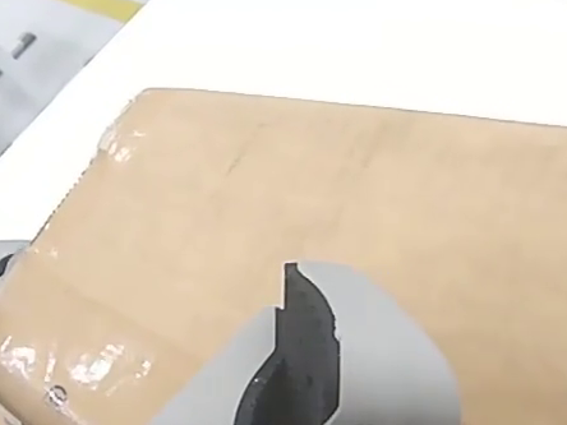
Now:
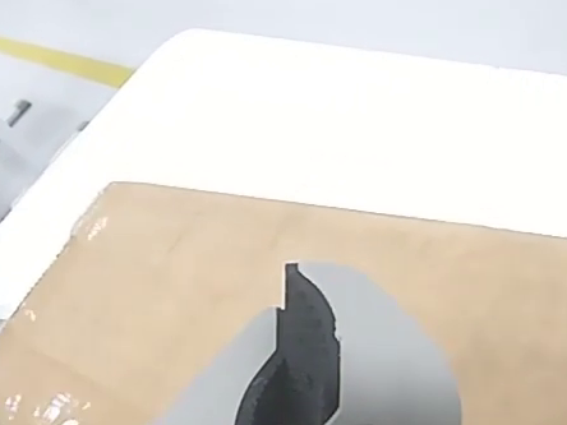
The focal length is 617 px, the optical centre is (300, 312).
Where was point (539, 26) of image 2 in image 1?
out of view
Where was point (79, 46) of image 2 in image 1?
out of view
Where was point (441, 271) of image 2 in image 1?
out of view
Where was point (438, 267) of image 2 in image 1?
out of view
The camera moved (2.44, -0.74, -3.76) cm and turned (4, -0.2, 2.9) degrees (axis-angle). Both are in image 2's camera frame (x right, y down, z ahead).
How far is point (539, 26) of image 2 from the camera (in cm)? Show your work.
In image 1: out of view, so can't triangulate
Depth ≈ 129.8 cm
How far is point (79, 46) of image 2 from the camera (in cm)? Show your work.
In image 1: out of view, so can't triangulate
Depth ≈ 255.6 cm
